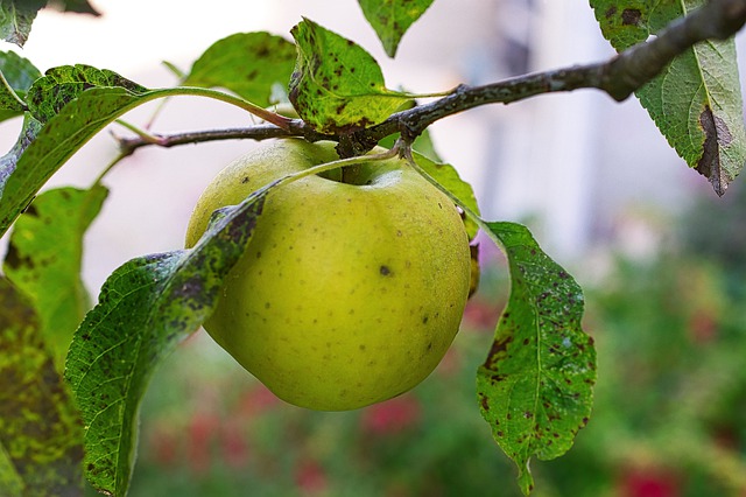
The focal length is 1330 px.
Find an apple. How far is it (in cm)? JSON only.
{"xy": [338, 277], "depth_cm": 35.4}
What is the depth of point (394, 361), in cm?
36.7
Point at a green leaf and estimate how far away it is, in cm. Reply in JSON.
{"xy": [338, 83], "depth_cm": 36.2}
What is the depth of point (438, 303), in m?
0.369
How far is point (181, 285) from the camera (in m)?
0.332
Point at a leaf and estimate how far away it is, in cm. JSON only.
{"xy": [71, 88], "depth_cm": 36.9}
